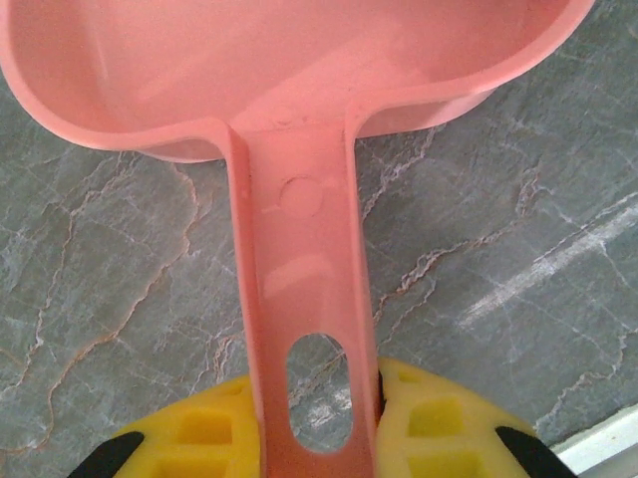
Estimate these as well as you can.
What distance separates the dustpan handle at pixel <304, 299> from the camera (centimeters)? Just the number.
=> 8.3
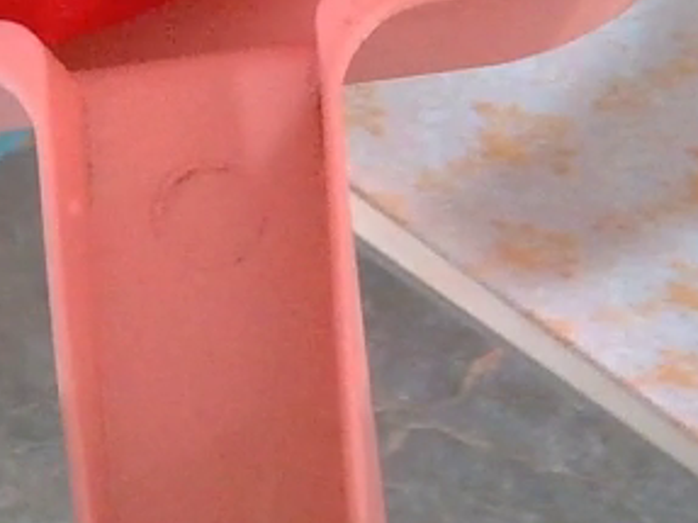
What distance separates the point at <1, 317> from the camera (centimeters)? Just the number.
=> 40.5
